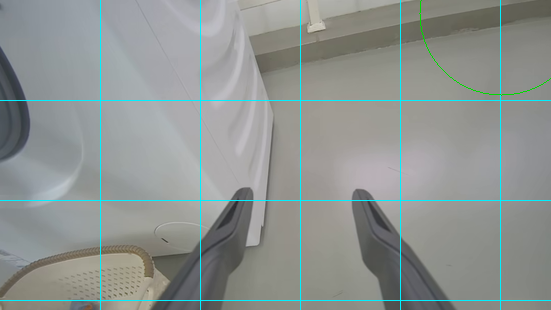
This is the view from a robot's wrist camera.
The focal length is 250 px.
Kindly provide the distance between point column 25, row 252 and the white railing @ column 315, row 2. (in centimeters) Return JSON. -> {"answer_cm": 94.8}
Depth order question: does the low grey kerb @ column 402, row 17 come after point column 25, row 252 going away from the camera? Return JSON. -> {"answer": true}
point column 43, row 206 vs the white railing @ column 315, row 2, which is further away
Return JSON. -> {"answer": "white railing @ column 315, row 2"}
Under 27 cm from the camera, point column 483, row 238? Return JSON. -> {"answer": false}
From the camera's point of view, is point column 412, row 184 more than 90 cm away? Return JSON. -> {"answer": false}
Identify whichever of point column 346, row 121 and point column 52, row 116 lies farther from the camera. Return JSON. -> {"answer": "point column 346, row 121"}
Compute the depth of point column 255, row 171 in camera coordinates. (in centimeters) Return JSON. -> {"answer_cm": 46.1}
